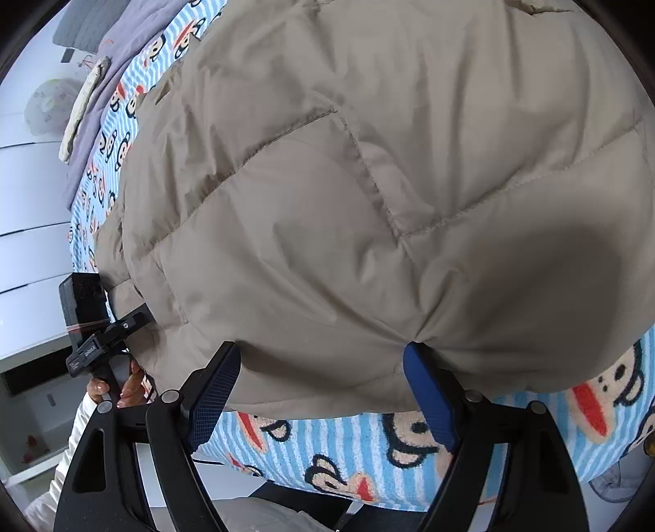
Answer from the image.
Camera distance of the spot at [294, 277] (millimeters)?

113 mm

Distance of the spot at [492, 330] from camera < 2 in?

no

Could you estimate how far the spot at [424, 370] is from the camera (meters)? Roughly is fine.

0.09 m

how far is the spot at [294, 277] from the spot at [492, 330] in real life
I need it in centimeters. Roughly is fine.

9 cm

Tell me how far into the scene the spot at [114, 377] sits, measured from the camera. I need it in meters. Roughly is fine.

0.21 m

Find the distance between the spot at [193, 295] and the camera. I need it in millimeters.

150 mm

